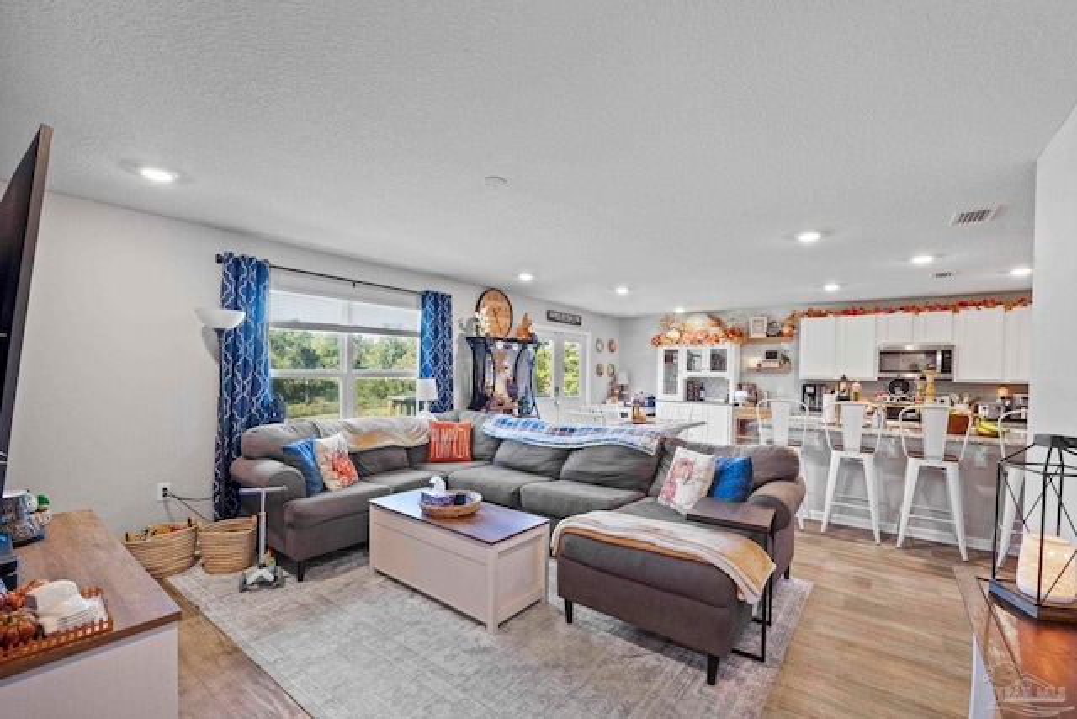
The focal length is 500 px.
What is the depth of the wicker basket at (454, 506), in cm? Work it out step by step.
Endpoints: (420, 506), (482, 501)
Actual span ≈ 35.9 cm
Apparent span = √((482 − 420)² + (506 − 501)²) = 62 px
Depth = focal length × actual span / apparent span = 500 × 35.9 / 62 = 289.5 cm
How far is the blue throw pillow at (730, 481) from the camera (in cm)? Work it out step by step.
Endpoints: (730, 456), (730, 501)
Actual span ≈ 27.5 cm
Apparent span = 501 − 456 = 45 px
Depth = focal length × actual span / apparent span = 500 × 27.5 / 45 = 305.6 cm
